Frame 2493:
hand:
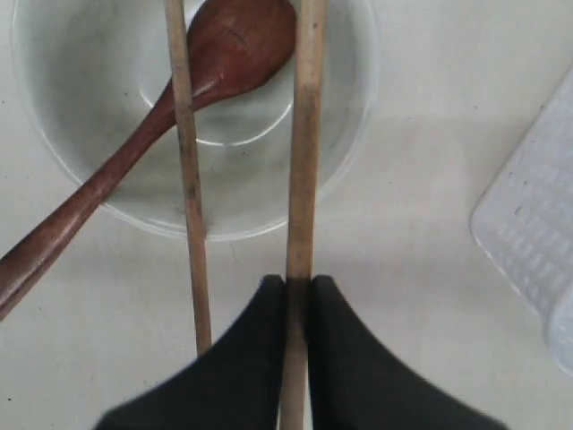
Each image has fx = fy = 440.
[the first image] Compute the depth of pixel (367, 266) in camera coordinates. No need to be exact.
About 234 mm.
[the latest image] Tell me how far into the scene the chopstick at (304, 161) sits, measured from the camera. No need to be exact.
About 109 mm.
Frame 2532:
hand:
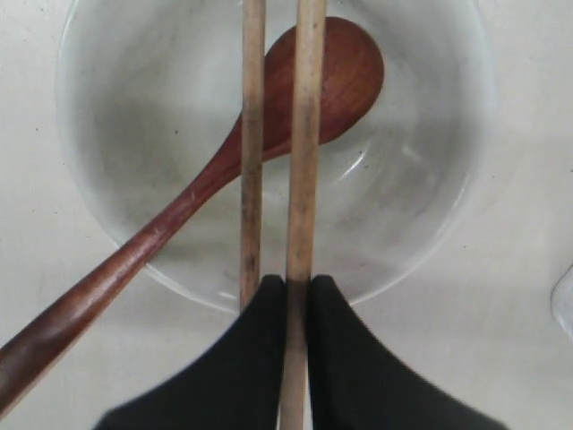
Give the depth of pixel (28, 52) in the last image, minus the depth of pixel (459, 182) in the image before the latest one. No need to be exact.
-41 mm.
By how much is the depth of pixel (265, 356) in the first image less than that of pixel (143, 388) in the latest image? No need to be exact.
144 mm.
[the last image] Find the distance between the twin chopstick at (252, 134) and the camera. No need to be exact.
About 126 mm.
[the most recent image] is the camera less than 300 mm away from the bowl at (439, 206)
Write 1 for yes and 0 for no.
1
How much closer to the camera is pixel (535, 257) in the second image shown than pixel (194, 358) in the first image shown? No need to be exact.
56 mm.
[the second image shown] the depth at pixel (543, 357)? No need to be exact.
About 206 mm.
